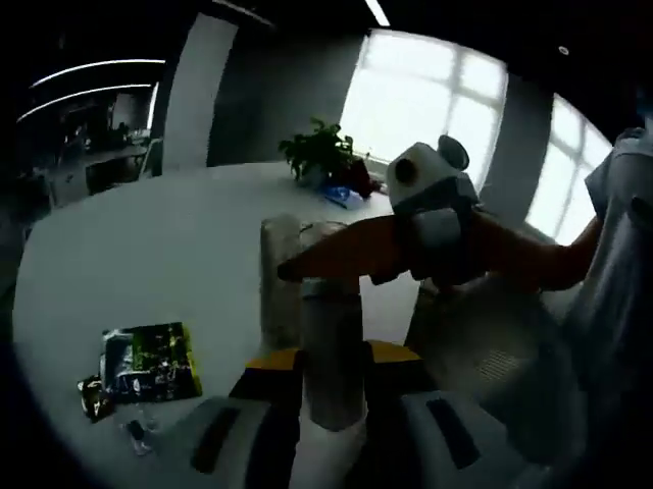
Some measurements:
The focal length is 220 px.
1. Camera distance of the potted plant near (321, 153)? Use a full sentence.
The picture puts the potted plant near (321, 153) at a depth of 937mm.
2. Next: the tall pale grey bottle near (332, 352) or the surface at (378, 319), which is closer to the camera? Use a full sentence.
For the tall pale grey bottle near (332, 352) versus the surface at (378, 319), closer to the camera is the tall pale grey bottle near (332, 352).
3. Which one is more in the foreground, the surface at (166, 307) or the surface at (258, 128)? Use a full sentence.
Between the surface at (166, 307) and the surface at (258, 128), the lens is nearest to the surface at (166, 307).
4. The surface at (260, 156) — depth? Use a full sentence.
The camera is separated from the surface at (260, 156) by 2792mm.
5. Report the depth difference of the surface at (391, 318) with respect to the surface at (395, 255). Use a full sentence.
The surface at (391, 318) sits deeper in the scene than the surface at (395, 255), by 261mm.
